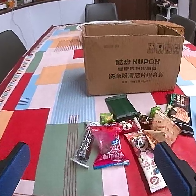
Q1. Which of the red packet near x=109, y=145 and the dark green packet near x=119, y=106 is at the front, depth-wise?
A1. Closer: the red packet

Q2. Say the depth of the open cardboard box near x=133, y=59.
A2. It's roughly 33.2 cm from the lens.

Q3. How far is the dark green packet near x=119, y=106 from the red packet near x=109, y=145?
A3. That's roughly 11.6 cm.

Q4. Please compare the surface at x=131, y=73 and the surface at x=56, y=177 and say which is nearer to the camera.
A4. The surface at x=56, y=177 is closest.

Q5. Depth estimate for the surface at x=161, y=8, please.
A5. Approximately 198.4 cm.

Q6. Which object, the surface at x=25, y=162 or the surface at x=18, y=192, has more distance to the camera?
A6. The more distant is the surface at x=18, y=192.

Q7. Which object lies further away from the lens, the surface at x=58, y=82 or the surface at x=57, y=1?
A7. It's the surface at x=57, y=1.

